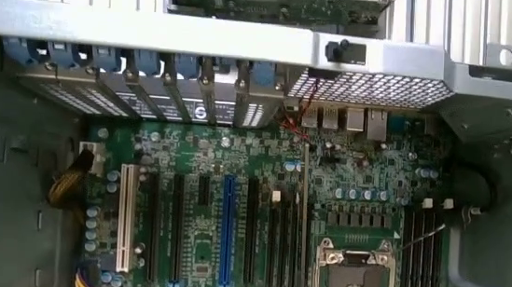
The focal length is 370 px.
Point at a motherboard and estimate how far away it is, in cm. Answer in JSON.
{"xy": [201, 211], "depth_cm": 31.3}
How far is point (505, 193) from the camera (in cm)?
27.9
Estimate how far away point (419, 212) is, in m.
0.334
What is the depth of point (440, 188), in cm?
34.0
